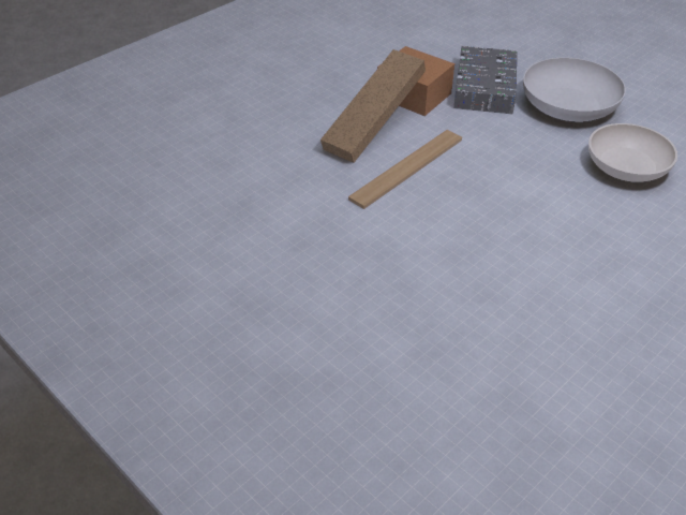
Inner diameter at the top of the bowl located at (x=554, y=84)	6 inches
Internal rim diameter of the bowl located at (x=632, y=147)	5 inches
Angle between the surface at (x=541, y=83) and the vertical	53°
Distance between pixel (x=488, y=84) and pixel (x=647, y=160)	11 inches
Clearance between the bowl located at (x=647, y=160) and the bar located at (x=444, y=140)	7 inches
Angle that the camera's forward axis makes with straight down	46°
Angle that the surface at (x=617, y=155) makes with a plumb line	90°
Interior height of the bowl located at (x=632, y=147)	1 inch
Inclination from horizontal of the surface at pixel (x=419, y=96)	90°
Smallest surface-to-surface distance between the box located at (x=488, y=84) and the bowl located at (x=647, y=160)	5 inches
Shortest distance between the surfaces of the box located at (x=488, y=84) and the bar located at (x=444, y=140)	3 inches
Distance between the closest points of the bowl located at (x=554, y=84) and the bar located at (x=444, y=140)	5 inches
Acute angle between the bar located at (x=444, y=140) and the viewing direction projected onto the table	43°
